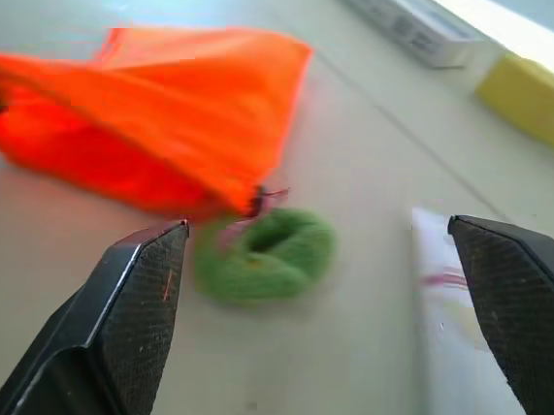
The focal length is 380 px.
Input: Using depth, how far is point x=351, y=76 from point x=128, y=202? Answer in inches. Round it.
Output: ~10 in
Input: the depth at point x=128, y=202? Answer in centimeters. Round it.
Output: 19 cm from the camera.
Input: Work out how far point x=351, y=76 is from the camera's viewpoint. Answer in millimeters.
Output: I'd say 367 mm.
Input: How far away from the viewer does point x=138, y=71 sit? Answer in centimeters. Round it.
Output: Roughly 19 cm from the viewpoint.
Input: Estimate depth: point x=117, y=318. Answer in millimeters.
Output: Depth: 62 mm.
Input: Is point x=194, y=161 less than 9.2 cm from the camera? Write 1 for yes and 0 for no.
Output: 0
